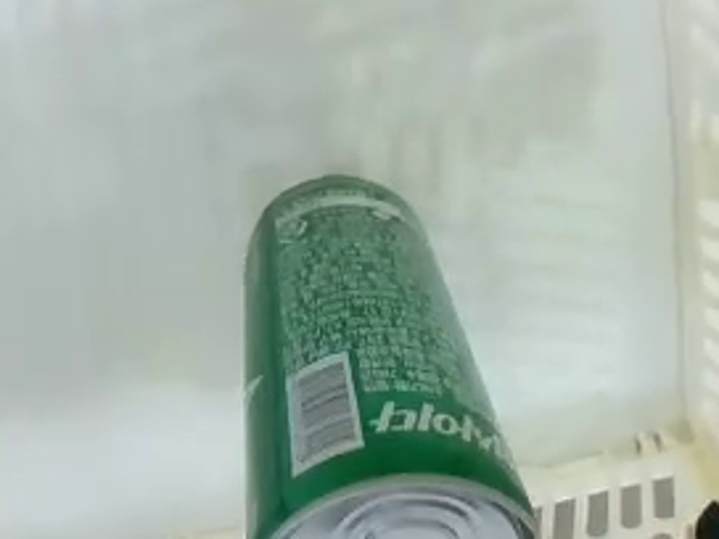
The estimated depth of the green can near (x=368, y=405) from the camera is 16.7 centimetres.
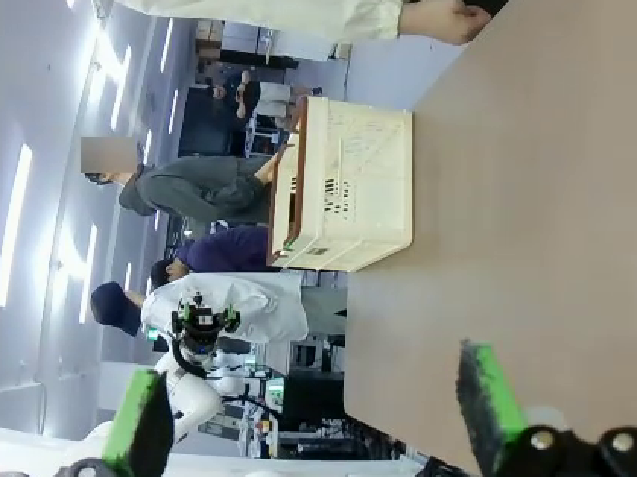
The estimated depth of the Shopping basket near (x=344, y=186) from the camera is 90.6 centimetres.
